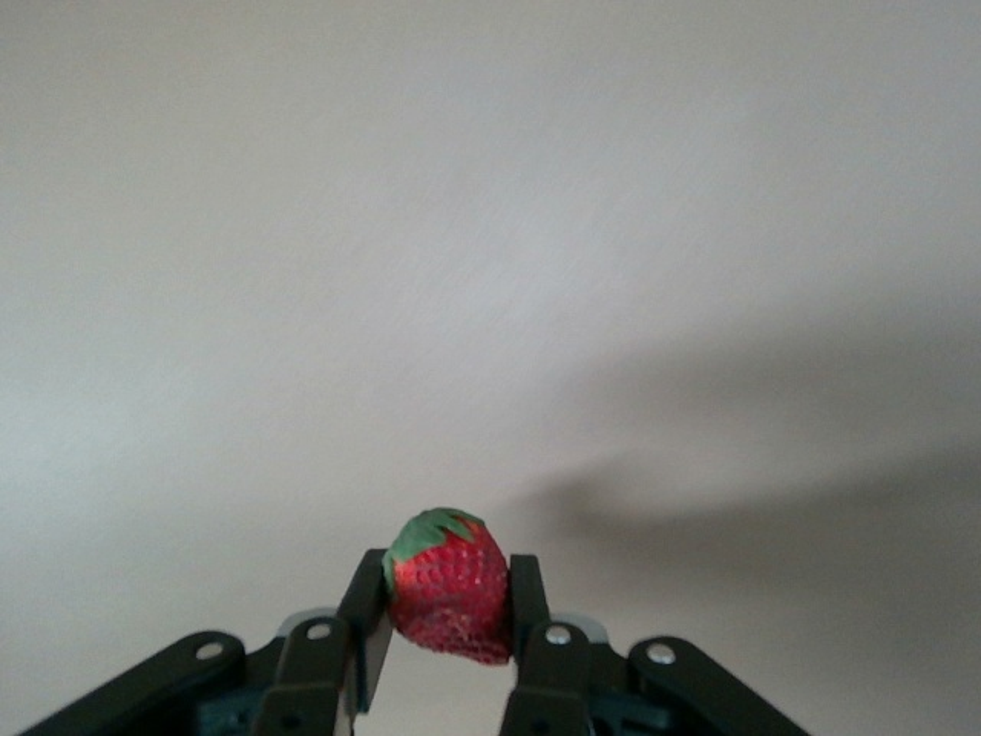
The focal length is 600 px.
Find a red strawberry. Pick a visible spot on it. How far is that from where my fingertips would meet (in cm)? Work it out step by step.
Where the fingertips would meet: pixel (455, 586), depth: about 16.4 cm
Red strawberry: pixel (448, 584), depth: about 13.9 cm
Ahead = object depth - fingertip depth = 13.9 - 16.4 = -2.5 cm
Right of the fingertips: about 0.0 cm
Down from the fingertips: about -0.9 cm
Distance = sqrt(ahead^2 + right^2 + down^2) = sqrt((-2.5)^2 + 0.0^2 + (-0.9)^2) = 2.7 cm
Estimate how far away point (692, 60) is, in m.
0.199
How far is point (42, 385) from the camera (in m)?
0.298
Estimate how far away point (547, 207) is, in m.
0.217
